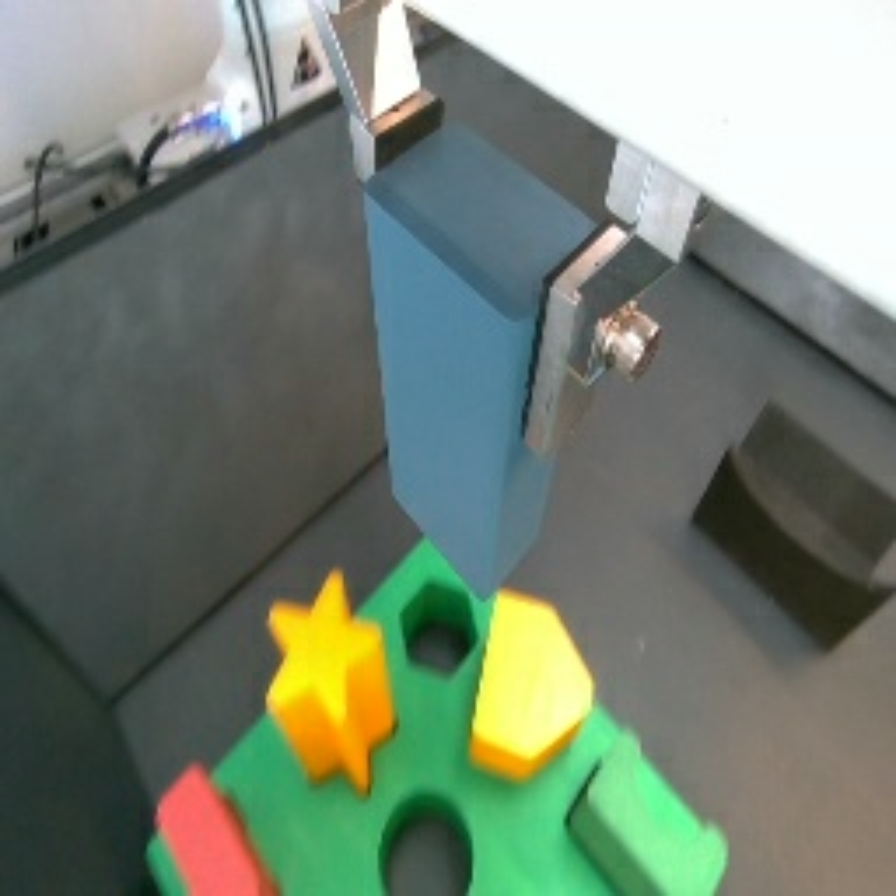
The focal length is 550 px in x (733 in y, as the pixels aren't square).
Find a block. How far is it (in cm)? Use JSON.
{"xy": [537, 691], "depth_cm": 29.4}
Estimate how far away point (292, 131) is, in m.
0.432
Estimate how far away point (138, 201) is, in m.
0.393
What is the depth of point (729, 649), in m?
0.408
